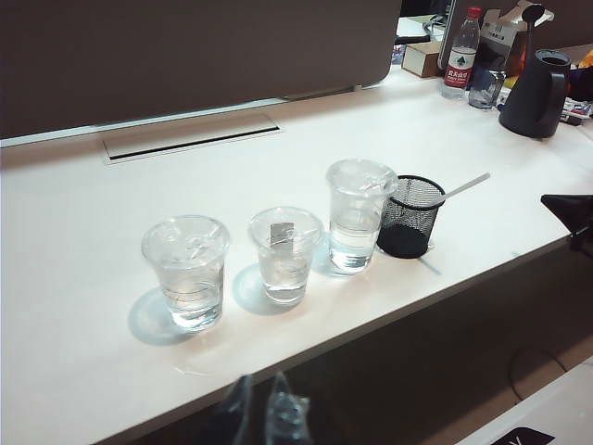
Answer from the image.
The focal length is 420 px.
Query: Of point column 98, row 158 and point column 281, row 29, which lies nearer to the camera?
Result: It's point column 98, row 158.
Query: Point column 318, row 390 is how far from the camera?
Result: Depth: 1254 mm.
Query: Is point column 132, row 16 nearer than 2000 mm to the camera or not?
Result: yes
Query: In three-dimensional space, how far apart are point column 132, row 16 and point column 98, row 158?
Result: Around 286 mm.
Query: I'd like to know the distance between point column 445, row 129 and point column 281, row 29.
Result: It comes to 464 mm.
